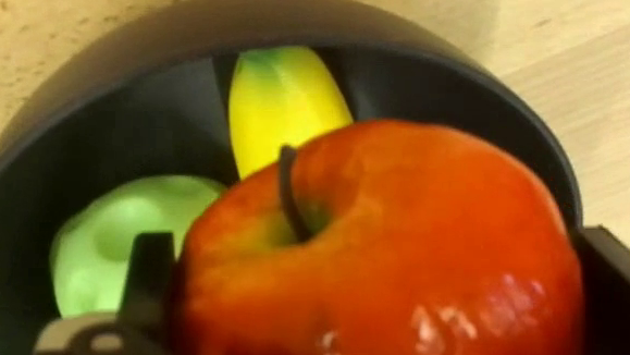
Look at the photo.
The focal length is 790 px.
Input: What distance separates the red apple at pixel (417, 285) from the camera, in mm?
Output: About 126 mm
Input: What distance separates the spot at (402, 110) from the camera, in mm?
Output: About 244 mm
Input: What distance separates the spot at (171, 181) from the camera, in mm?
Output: About 239 mm
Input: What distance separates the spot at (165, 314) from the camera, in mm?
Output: About 132 mm
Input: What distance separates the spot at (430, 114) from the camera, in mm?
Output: About 237 mm
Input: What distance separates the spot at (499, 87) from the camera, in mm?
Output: About 175 mm
